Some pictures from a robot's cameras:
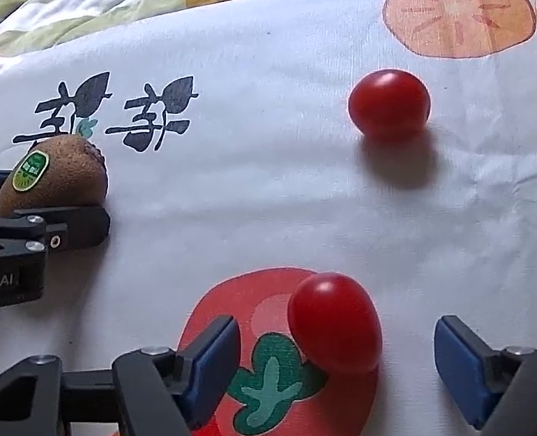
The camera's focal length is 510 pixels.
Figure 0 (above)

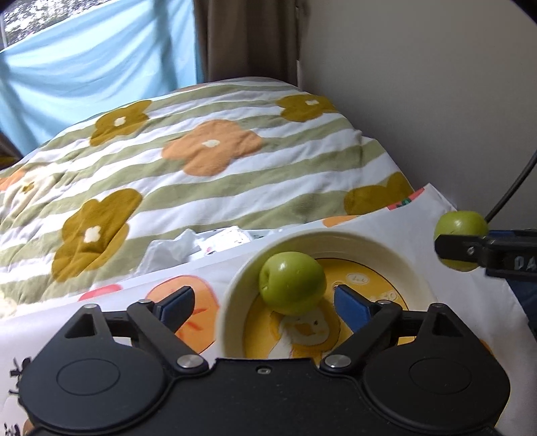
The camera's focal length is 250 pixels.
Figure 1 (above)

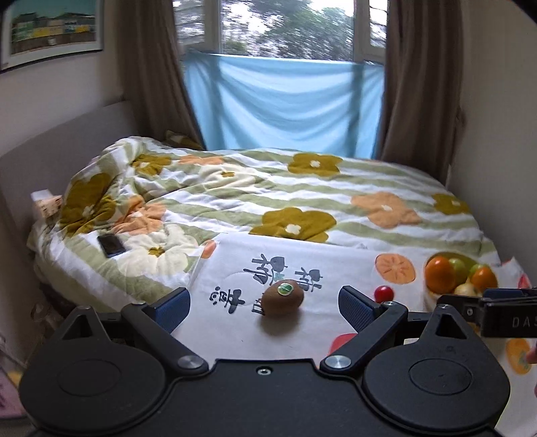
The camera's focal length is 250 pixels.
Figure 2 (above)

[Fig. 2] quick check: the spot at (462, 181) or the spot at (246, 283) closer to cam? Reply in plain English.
Out of the spot at (462, 181) and the spot at (246, 283), closest to the camera is the spot at (246, 283).

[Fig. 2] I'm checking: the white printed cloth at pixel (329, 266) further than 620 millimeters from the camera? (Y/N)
N

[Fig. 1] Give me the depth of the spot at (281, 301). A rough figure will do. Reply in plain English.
Along the camera's viewing axis, the spot at (281, 301) is 194 millimeters out.

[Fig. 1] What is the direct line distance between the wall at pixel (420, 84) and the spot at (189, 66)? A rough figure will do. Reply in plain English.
distance from the wall at pixel (420, 84) to the spot at (189, 66) is roughly 1155 millimeters

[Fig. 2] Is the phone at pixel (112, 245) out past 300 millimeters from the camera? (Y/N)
Y

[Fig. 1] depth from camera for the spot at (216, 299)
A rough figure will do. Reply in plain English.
The spot at (216, 299) has a depth from the camera of 232 millimeters.

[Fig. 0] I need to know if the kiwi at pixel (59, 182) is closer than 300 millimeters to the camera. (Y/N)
Y

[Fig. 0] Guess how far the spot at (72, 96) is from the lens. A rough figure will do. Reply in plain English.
The depth of the spot at (72, 96) is 311 millimeters.

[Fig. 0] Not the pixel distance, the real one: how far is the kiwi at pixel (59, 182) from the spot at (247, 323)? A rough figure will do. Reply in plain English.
As the crow flies, the kiwi at pixel (59, 182) to the spot at (247, 323) is 106 millimeters.

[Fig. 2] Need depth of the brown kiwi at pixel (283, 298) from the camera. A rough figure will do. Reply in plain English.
The brown kiwi at pixel (283, 298) has a depth from the camera of 334 millimeters.

